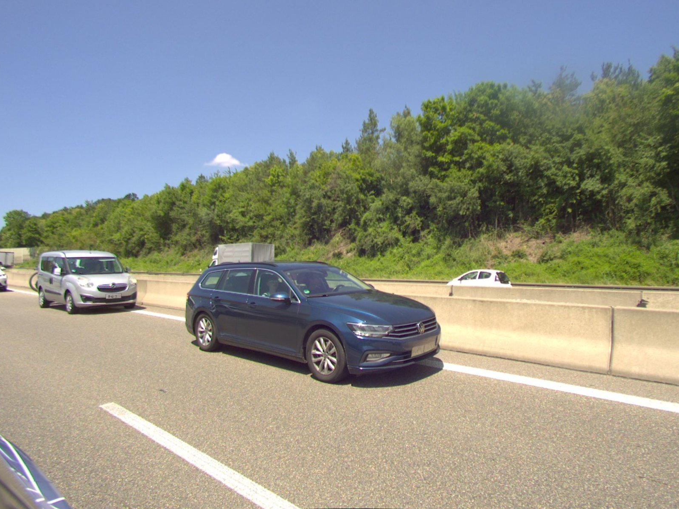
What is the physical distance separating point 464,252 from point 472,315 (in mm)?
30264

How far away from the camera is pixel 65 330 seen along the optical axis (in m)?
9.51

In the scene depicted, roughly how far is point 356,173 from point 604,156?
947 inches

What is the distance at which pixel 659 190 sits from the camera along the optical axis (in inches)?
1082

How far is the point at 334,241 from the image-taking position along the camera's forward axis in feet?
154

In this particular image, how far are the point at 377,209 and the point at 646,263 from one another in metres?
24.4

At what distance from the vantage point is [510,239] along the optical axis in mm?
35967

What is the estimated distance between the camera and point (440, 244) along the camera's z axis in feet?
125

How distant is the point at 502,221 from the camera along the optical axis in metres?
38.8

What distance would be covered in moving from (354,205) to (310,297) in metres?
42.5

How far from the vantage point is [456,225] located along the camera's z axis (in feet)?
123

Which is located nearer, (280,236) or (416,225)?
(416,225)

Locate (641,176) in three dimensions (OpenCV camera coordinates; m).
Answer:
(22.58, -5.69, 30.69)

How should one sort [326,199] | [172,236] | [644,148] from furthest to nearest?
1. [172,236]
2. [326,199]
3. [644,148]

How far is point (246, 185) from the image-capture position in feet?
226

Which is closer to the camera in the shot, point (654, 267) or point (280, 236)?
point (654, 267)

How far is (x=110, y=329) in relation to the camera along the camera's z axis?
9.64 metres

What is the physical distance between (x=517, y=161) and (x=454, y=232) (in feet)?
25.5

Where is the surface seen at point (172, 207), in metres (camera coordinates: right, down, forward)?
(-30.74, -8.50, 79.75)

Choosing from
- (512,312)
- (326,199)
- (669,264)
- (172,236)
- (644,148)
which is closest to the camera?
(512,312)

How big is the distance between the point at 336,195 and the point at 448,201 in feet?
60.4

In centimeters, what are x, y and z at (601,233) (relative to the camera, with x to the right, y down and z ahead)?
(1964, -156, 3096)

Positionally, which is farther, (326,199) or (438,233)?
(326,199)
